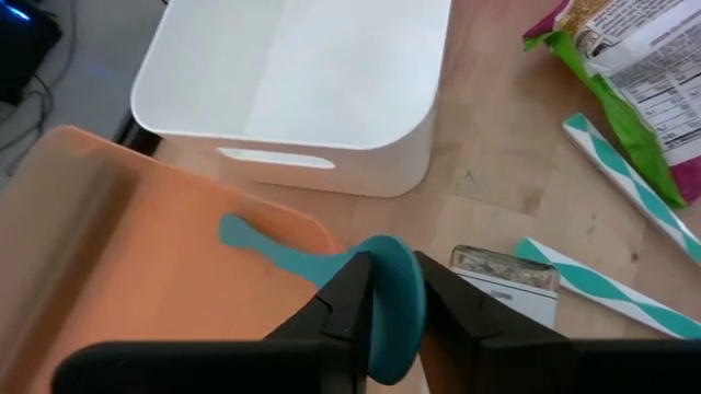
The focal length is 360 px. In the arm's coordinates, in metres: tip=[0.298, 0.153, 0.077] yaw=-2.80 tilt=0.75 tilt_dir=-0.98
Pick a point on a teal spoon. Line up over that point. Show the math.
Teal spoon: pixel (398, 278)
Going straight down, the gripper lands at: (386, 262)
Offset right in the picture ≈ 0.006 m
Offset up in the picture ≈ -0.008 m
Picture right, in the arm's axes = (cos(yaw), sin(yaw)) = (cos(-2.80), sin(-2.80)) = (-0.942, -0.335)
Picture up, in the arm's axes = (-sin(yaw), cos(yaw)) = (0.335, -0.942)
Move = offset right × picture right + offset up × picture up = 0.006 × (-0.942, -0.335) + (-0.008) × (0.335, -0.942) = (-0.008, 0.006) m
Target = tip + move = (0.298, 0.153) + (-0.008, 0.006) = (0.290, 0.159) m
Distance to move = √((-0.008)² + 0.006²) = 0.010 m
Lined up before the move (within 0.02 m)? 0.010 < 0.02, so yes
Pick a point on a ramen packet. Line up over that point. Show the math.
Ramen packet: pixel (627, 42)
Going straight down, the gripper lands at: (386, 262)
Offset right in the picture ≈ 0.105 m
Offset up in the picture ≈ 0.098 m
Picture right, in the arm's axes = (cos(yaw), sin(yaw)) = (cos(-2.80), sin(-2.80)) = (-0.942, -0.335)
Picture up, in the arm's axes = (-sin(yaw), cos(yaw)) = (0.335, -0.942)
Move = offset right × picture right + offset up × picture up = 0.105 × (-0.942, -0.335) + 0.098 × (0.335, -0.942) = (-0.066, -0.127) m
Target = tip + move = (0.298, 0.153) + (-0.066, -0.127) = (0.232, 0.026) m
Distance to move = √((-0.066)² + (-0.127)²) = 0.143 m
Lined up before the move (within 0.02 m)? 0.143 ≥ 0.02, so no
